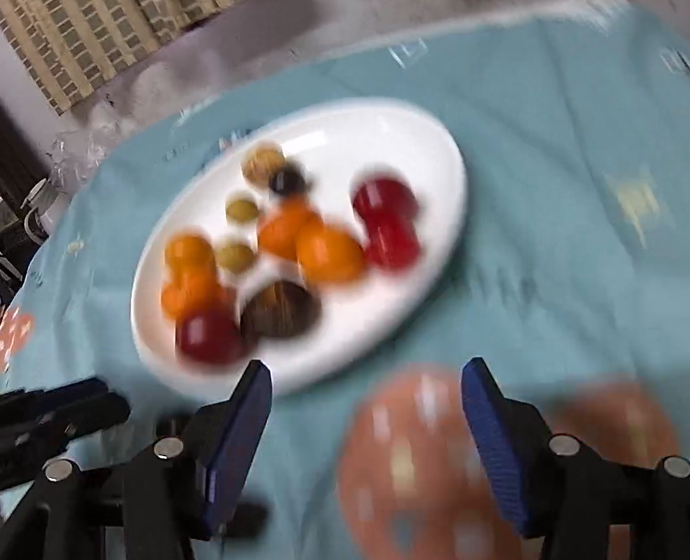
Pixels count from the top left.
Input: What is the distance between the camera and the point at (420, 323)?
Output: 0.207 metres
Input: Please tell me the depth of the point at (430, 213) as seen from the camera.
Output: 0.231 metres
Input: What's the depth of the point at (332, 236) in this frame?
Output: 0.220 metres
